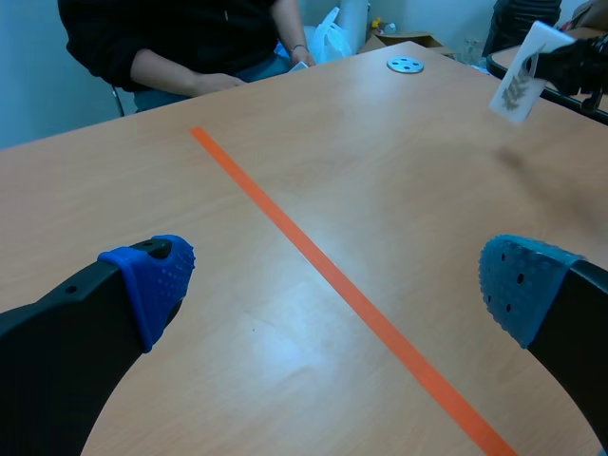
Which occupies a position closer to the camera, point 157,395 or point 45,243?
point 157,395

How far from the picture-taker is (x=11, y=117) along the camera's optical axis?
0.844 meters

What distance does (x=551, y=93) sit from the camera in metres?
0.720

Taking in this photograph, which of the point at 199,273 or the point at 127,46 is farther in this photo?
the point at 127,46

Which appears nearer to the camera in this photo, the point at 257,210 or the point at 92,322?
the point at 92,322

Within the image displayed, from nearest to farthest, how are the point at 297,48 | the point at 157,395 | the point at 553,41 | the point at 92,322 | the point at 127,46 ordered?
1. the point at 92,322
2. the point at 157,395
3. the point at 553,41
4. the point at 127,46
5. the point at 297,48

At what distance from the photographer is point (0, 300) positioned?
0.355 m

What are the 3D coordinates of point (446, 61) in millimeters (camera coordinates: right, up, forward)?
(304, 383, 812)

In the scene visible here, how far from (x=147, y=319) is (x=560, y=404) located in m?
0.352

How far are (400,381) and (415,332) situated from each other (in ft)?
0.170

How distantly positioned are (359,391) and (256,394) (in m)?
0.086

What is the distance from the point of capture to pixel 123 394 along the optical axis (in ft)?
0.984

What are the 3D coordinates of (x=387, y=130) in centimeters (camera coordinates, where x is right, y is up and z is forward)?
(12.8, 16.9, 60.0)

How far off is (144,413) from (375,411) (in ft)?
0.600

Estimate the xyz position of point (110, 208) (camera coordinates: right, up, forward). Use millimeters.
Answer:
(-237, 33, 448)

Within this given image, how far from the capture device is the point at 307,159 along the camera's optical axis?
0.535m

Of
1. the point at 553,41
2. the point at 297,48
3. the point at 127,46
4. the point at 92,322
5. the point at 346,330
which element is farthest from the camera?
the point at 297,48

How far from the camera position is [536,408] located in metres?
0.305

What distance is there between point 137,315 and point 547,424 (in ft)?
1.113

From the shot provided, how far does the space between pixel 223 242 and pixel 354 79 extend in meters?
0.473

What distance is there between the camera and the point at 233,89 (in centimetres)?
67.1

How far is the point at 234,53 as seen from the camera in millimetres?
896

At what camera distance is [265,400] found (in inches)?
11.88
